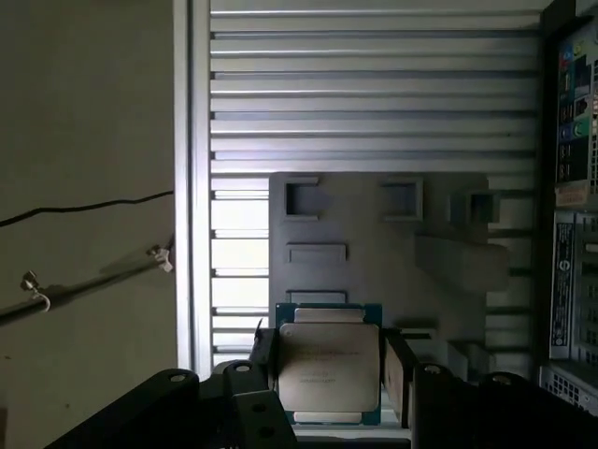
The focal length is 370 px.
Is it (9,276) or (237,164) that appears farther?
(9,276)

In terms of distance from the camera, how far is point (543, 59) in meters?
0.347

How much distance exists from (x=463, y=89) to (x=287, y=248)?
9.31 inches

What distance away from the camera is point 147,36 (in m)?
1.182

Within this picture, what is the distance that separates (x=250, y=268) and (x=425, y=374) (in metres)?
0.278

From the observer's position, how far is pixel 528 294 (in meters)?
0.373

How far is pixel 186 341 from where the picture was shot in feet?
1.240

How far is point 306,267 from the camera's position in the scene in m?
0.368

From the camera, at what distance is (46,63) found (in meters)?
1.187

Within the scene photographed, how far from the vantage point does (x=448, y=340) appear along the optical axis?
0.370m

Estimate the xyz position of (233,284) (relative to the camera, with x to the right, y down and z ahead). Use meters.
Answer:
(-0.068, 0.057, 0.377)

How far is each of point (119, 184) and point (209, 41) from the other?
967 mm

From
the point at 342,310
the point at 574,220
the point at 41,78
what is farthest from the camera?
the point at 41,78

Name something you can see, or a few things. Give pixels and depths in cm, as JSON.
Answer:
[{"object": "grey tray", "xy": [374, 243], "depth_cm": 36.7}, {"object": "ribbed metal worktop", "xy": [374, 94], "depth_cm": 36.8}, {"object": "cpu", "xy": [328, 360], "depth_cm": 15.5}]

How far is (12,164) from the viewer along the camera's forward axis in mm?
1190

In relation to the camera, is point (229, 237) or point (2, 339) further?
point (2, 339)

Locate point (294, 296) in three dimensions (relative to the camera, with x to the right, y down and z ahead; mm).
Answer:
(-5, 66, 361)

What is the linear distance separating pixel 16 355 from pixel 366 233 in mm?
1412
